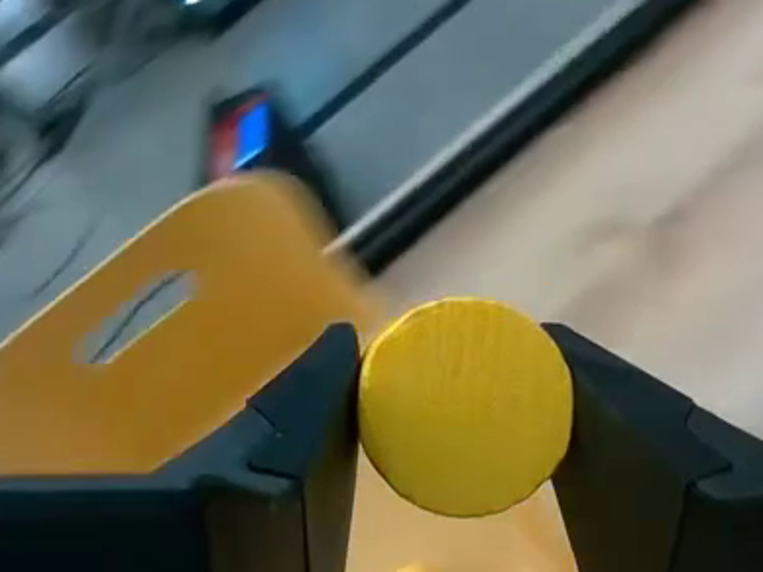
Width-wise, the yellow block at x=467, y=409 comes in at 3 centimetres.
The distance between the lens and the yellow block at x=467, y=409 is 8 centimetres.
